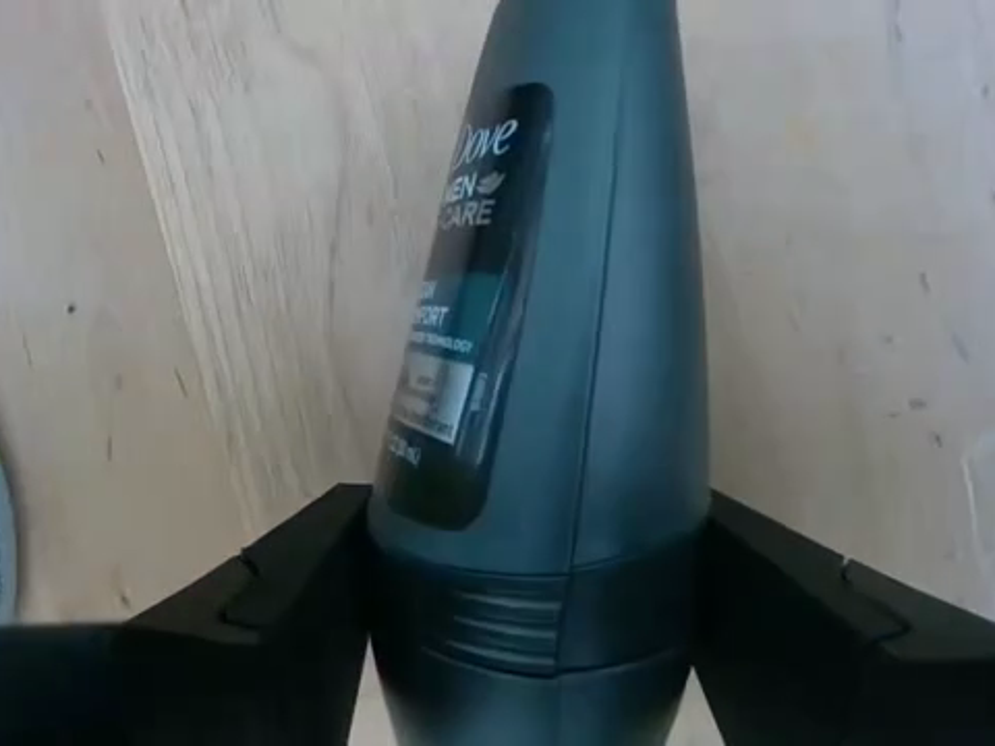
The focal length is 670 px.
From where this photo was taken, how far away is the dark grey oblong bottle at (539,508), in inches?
I'd say 3 inches.
